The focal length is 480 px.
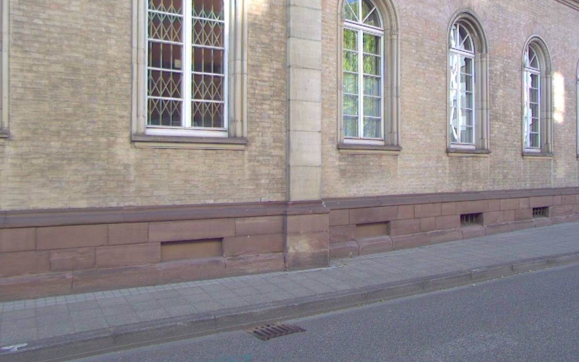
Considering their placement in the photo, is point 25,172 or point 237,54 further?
point 237,54

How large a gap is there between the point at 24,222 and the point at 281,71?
3.79 meters

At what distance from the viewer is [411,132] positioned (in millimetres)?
9038

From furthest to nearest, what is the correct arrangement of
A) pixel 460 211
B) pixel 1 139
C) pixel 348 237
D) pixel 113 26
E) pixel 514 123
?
pixel 514 123 → pixel 460 211 → pixel 348 237 → pixel 113 26 → pixel 1 139

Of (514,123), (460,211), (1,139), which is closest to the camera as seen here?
(1,139)

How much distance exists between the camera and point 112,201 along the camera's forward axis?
5872 millimetres

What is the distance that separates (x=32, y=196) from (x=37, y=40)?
5.65ft

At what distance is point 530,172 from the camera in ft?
38.8

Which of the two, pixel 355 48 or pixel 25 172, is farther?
pixel 355 48

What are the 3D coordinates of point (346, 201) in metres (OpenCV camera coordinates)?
(0.95, 0.32, 7.96)

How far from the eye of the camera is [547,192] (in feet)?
40.0

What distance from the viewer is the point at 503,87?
35.9 ft

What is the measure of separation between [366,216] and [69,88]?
4936mm

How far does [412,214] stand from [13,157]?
656cm

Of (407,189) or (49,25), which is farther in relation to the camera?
(407,189)

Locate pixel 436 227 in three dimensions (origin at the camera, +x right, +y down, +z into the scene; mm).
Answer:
(2879, 876, 9415)

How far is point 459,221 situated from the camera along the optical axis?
1010cm

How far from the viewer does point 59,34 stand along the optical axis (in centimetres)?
552

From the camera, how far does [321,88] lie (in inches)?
302

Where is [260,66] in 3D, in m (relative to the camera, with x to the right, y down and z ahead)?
(-0.41, -1.56, 6.72)

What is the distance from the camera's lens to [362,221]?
8315 millimetres

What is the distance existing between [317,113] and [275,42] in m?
1.37

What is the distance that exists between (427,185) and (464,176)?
1.24m
